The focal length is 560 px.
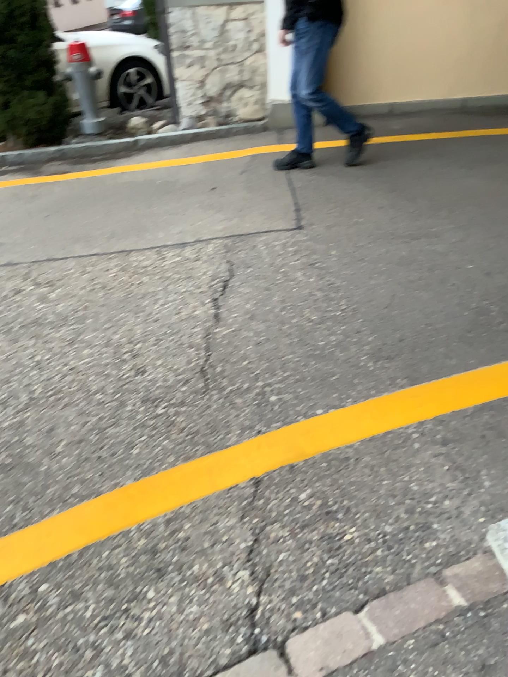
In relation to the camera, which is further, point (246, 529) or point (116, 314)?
point (116, 314)

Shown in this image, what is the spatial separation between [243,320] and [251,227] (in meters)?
1.00

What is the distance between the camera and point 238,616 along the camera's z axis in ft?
4.37

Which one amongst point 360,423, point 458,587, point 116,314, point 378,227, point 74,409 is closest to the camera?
point 458,587

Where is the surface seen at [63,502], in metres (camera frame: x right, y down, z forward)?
(-0.57, 0.51, 1.68)

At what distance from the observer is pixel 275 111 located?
489 centimetres

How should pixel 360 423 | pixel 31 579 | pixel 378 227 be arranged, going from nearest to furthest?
pixel 31 579 → pixel 360 423 → pixel 378 227

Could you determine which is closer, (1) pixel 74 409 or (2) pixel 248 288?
(1) pixel 74 409

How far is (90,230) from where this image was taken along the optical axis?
3.55 metres

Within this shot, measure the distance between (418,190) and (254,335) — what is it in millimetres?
1821

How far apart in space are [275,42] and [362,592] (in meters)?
4.53

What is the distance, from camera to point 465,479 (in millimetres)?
1592

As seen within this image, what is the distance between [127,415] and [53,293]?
1.14 m

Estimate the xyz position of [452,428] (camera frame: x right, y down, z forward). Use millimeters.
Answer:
(626, 305, 1753)

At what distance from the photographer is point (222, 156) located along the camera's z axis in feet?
15.0

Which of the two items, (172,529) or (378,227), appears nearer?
(172,529)

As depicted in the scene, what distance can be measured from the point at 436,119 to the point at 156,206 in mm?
2723

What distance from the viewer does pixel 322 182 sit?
3.73m

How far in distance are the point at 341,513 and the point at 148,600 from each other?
0.55m

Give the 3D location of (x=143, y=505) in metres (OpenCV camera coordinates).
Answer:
(-0.32, 0.51, 1.64)

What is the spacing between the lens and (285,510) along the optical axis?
61.6 inches

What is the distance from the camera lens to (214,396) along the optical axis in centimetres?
202

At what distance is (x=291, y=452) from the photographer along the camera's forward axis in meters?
1.75
